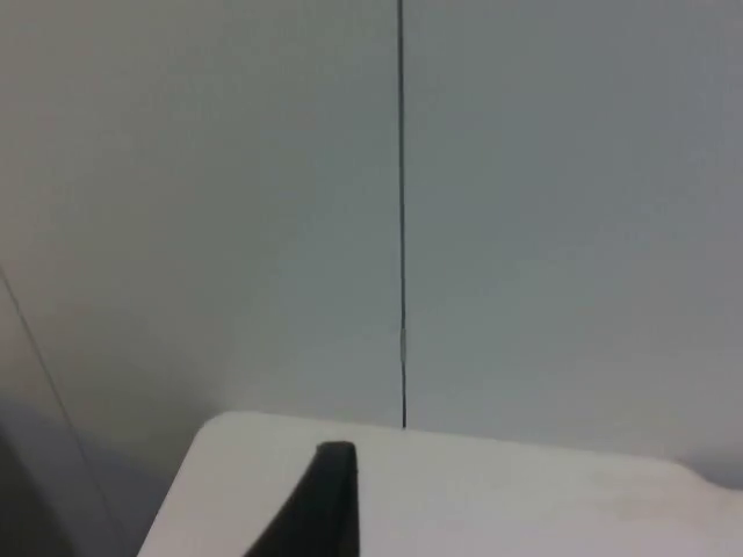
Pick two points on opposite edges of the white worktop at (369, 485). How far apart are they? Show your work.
True span ≈ 52.7 cm
Endpoints: (173, 485), (713, 485)
Span in the image = 713 - 173 = 540 px
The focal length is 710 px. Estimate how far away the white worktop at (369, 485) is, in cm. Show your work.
Depth = focal length · true span / span in the image = 710 · 52.7 / 540 = 69.3 cm
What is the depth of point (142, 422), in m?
0.827
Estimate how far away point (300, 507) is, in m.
0.123
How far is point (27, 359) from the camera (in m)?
0.784
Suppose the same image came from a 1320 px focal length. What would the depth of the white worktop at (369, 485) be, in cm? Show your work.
Depth = focal length · true span / span in the image = 1320 · 52.7 / 540 = 128.8 cm
